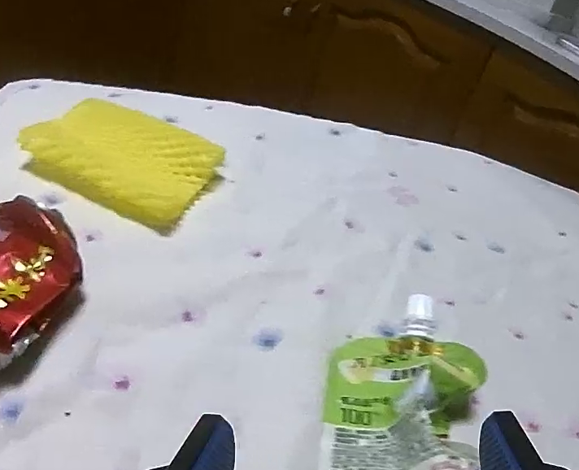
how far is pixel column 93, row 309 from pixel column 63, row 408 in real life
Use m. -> 0.063
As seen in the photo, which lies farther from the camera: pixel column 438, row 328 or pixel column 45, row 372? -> pixel column 438, row 328
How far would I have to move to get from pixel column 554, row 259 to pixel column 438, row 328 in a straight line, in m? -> 0.178
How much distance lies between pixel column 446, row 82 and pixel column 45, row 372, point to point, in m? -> 0.934
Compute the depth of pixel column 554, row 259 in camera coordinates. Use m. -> 0.406
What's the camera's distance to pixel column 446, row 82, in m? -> 0.957
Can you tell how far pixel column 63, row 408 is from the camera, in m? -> 0.209
